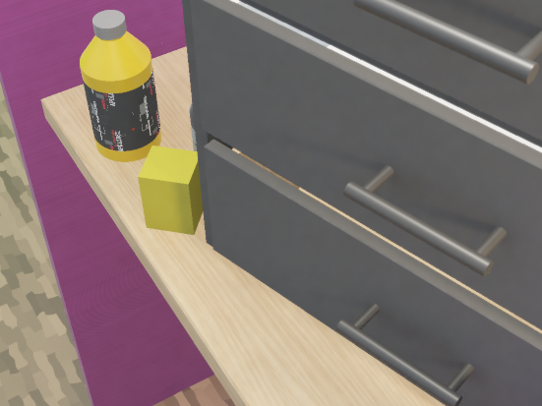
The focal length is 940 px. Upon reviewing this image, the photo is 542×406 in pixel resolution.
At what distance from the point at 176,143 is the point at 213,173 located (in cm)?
21.0

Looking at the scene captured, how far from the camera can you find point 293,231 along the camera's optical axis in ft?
2.410

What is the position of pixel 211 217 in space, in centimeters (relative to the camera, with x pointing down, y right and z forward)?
(1.3, -5.1, 81.2)

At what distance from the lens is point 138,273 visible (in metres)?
1.505

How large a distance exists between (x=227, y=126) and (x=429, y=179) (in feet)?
0.607

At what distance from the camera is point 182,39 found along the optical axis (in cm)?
125.1

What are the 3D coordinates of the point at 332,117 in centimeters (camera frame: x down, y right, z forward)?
(-5.6, 4.1, 62.1)

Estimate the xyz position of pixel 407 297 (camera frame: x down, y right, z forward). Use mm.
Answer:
(68, 98, 680)

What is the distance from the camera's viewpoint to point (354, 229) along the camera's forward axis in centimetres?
68.7

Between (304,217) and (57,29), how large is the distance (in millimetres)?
558

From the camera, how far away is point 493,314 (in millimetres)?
632

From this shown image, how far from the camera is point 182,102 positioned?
101.3 centimetres

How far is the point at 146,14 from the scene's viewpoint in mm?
1193

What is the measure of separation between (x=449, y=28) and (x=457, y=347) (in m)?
0.283

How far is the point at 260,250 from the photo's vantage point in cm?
78.7

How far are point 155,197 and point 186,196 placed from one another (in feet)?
0.099

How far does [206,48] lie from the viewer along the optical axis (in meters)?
0.675
